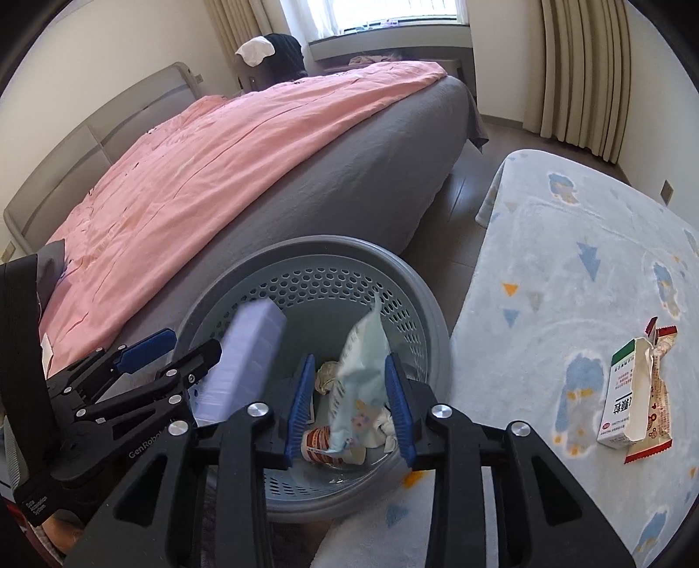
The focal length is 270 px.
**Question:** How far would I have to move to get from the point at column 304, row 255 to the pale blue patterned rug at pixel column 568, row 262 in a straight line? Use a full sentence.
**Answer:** Taking depth into account, the point at column 304, row 255 and the pale blue patterned rug at pixel column 568, row 262 are 11.3 in apart.

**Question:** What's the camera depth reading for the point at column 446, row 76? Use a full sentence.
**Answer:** The image puts the point at column 446, row 76 at a depth of 27.3 in.

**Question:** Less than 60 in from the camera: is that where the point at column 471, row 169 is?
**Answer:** yes

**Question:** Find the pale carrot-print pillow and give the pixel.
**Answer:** I don't see the pale carrot-print pillow anywhere in the frame.

